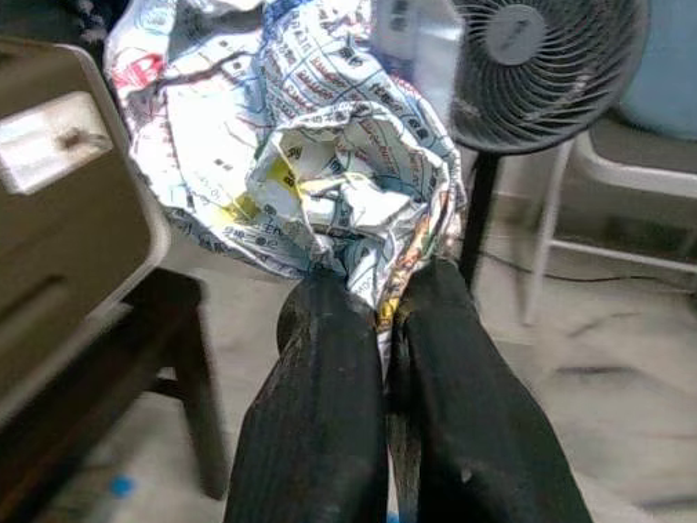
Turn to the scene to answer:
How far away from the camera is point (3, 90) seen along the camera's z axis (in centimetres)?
38.0

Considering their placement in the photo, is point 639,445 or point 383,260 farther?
point 639,445

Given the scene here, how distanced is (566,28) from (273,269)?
59.1 centimetres

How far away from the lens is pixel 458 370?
66mm

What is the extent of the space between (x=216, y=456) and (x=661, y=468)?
2.359 feet

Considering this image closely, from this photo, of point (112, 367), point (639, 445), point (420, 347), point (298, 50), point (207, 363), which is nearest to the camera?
point (420, 347)

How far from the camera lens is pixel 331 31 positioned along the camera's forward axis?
97mm

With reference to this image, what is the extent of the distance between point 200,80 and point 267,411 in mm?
71

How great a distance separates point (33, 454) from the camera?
17.54 inches

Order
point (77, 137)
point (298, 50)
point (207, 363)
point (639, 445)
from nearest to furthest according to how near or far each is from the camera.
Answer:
point (298, 50) → point (77, 137) → point (207, 363) → point (639, 445)

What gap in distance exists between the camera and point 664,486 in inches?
36.14

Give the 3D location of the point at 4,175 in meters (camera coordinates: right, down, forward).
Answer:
(-0.237, -0.059, 0.378)

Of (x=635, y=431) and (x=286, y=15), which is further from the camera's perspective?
(x=635, y=431)

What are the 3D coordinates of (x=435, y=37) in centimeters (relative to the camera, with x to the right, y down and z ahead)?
(1.5, -3.8, 9.4)

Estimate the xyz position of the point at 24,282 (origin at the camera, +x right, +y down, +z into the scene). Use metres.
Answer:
(-0.231, 0.015, 0.394)

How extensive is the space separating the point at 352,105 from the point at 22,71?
1.335 feet

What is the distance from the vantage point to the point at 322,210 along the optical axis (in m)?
0.087

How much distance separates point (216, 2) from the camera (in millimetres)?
107

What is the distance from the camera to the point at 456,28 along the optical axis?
0.304 ft

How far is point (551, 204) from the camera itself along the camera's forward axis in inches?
45.76

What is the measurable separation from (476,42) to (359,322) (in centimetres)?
59.7

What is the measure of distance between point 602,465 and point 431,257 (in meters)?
1.001

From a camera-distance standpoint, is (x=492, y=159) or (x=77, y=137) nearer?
(x=77, y=137)
